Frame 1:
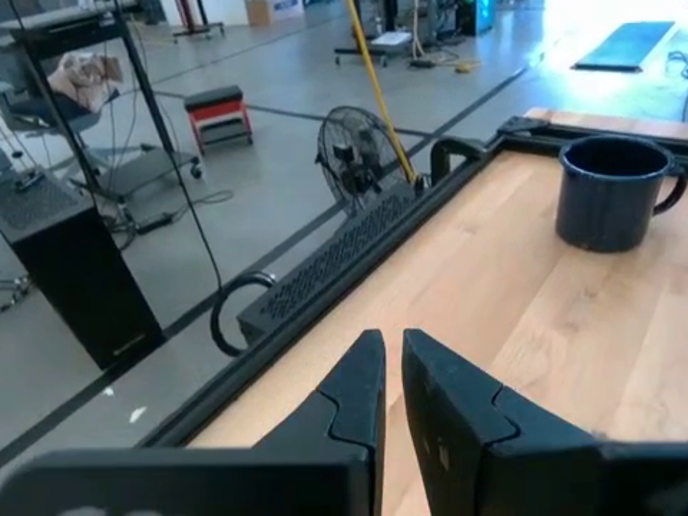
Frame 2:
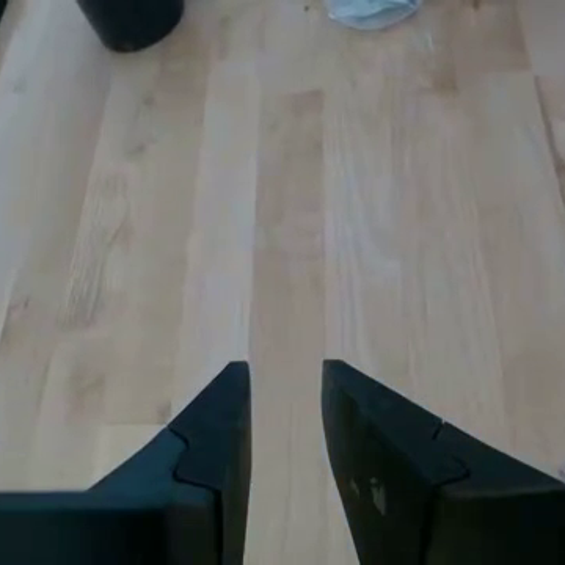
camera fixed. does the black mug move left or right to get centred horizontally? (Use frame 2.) Right.
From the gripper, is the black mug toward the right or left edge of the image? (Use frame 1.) Right.
